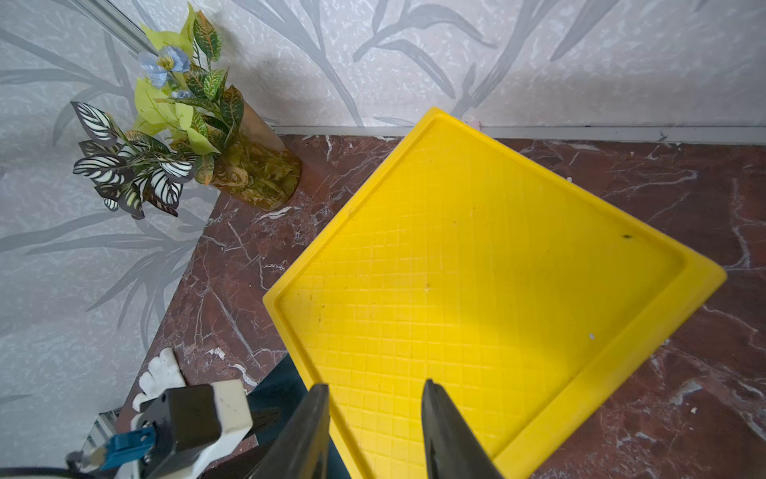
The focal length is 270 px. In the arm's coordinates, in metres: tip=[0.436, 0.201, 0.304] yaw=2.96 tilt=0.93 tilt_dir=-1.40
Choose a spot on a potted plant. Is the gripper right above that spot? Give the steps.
Potted plant: at (222, 148)
Spot straight below the gripper: (427, 381)
Error right in the picture ≈ -0.317 m
Error up in the picture ≈ 0.292 m
Picture right, in the arm's axes = (cos(yaw), sin(yaw)) = (cos(2.96), sin(2.96)) = (-0.984, 0.181)
Picture up, in the arm's axes = (-sin(yaw), cos(yaw)) = (-0.181, -0.984)
Move = error right × picture right + error up × picture up = -0.317 × (-0.984, 0.181) + 0.292 × (-0.181, -0.984) = (0.259, -0.345) m
Target = tip + move = (0.436, 0.201) + (0.259, -0.345) = (0.695, -0.144) m
Length of the move = √(0.259² + (-0.345)²) = 0.431 m
Lined up (within 0.02 m)? 0.431 ≥ 0.02, so no
